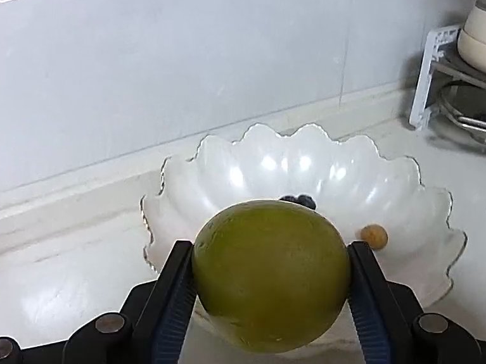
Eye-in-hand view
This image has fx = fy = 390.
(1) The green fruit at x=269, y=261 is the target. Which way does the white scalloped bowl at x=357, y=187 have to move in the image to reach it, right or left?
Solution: Left
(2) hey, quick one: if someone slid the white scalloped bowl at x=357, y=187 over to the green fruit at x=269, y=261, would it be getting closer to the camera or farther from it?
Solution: Closer
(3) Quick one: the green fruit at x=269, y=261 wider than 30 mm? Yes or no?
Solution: Yes
